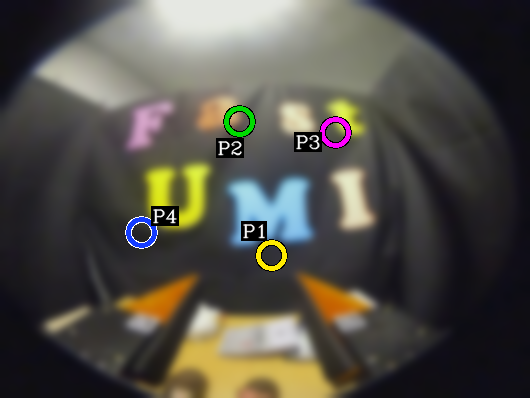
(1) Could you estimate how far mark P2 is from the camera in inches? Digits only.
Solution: 33.2
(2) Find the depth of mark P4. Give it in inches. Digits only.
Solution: 29.1
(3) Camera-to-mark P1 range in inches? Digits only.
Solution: 30.1
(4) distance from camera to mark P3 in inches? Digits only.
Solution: 34.0
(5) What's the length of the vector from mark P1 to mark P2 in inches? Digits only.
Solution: 29.3
